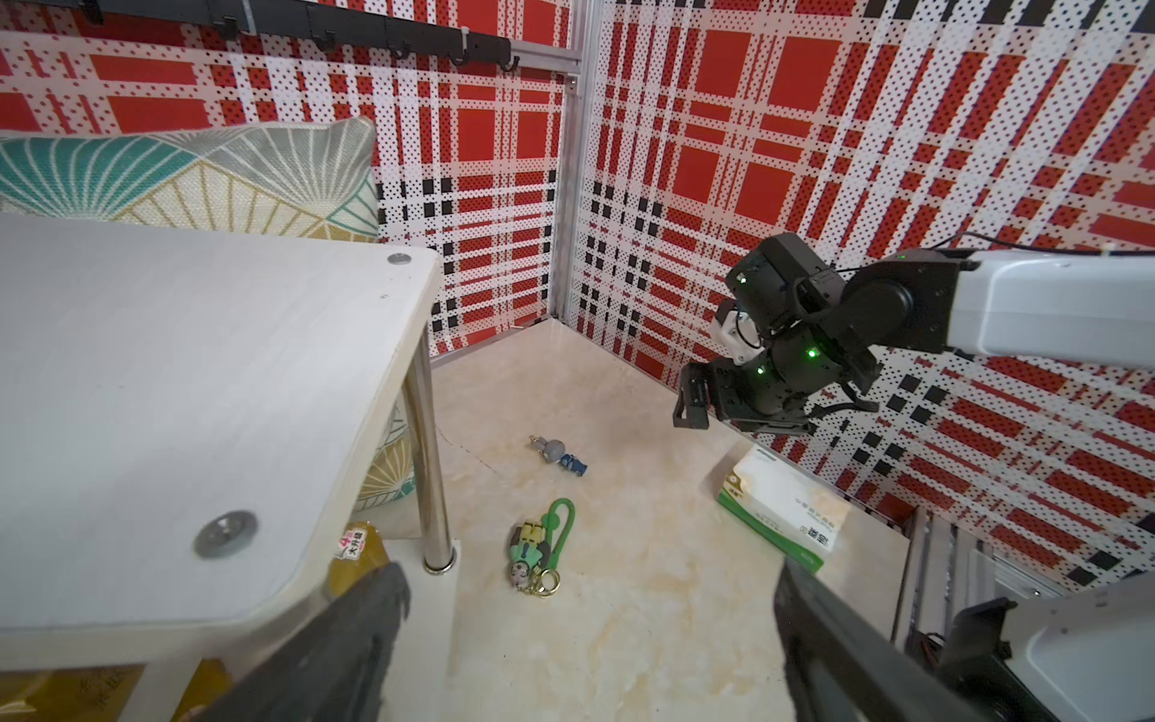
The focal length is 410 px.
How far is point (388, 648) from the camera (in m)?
0.089
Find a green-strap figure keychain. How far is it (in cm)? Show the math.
Position in the image: (535, 555)
Edge pixels: (511, 537), (562, 549)
Size in pixels = √((562 - 511)² + (549 - 537)²) = 52 px
Real size ≈ 6.0 cm
Distance from the camera = focal length · real size / size in pixels = 410 · 6.0 / 52 = 47.3 cm
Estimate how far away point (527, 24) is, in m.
0.619
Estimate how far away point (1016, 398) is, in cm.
49.0
